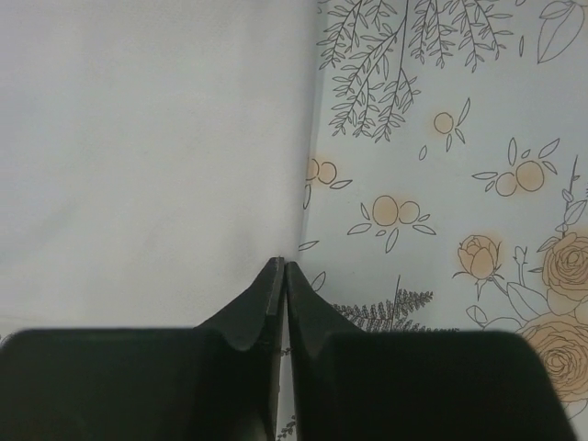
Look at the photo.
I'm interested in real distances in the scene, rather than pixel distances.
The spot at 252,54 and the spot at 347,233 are 8.4 cm apart.
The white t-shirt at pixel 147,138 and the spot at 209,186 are 3.4 cm apart.
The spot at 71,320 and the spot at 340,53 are 16.5 cm apart.
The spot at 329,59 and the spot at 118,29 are 8.9 cm apart.
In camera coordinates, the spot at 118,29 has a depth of 15.0 cm.
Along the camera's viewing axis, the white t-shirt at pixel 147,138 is 15.3 cm out.
